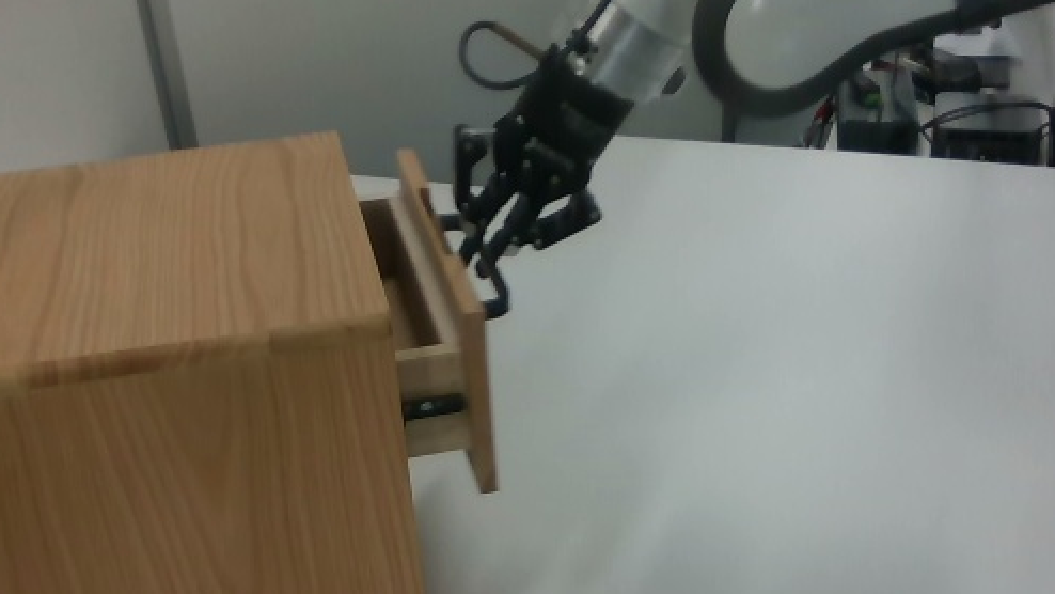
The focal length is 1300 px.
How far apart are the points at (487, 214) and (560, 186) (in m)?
0.059
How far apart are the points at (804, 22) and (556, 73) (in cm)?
20.0
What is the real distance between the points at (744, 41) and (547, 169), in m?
0.219
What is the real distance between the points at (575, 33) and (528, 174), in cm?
10.9
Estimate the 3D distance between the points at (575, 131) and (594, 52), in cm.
5.8
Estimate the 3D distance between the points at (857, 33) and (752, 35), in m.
0.062
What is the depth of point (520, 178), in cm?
96.9
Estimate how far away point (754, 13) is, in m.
0.780
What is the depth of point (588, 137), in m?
0.935
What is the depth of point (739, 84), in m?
0.805
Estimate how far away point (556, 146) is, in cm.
93.7
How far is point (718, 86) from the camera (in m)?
0.819
